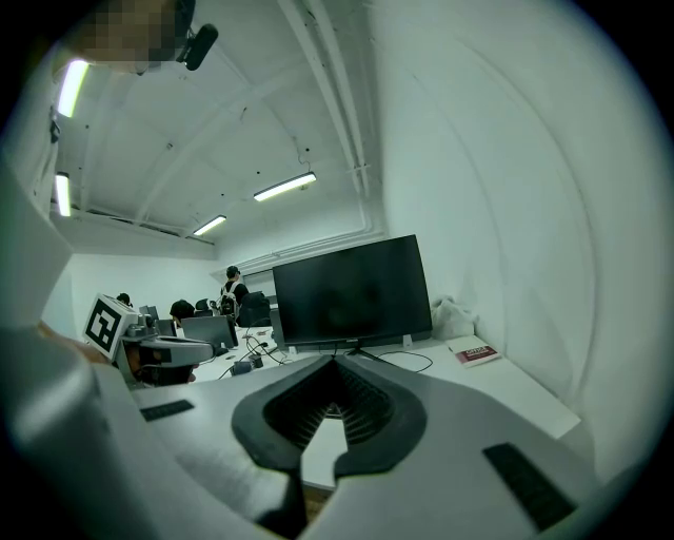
(1) How far into the scene is the point at x=388, y=220, counting from the camera?
Solution: 2.907 m.
(2) Give the depth of the point at x=423, y=157 relative to the camera.
Solution: 0.761 m.
(3) What depth would a depth sensor at the camera report for the point at x=249, y=310?
Solution: 1.626 m.
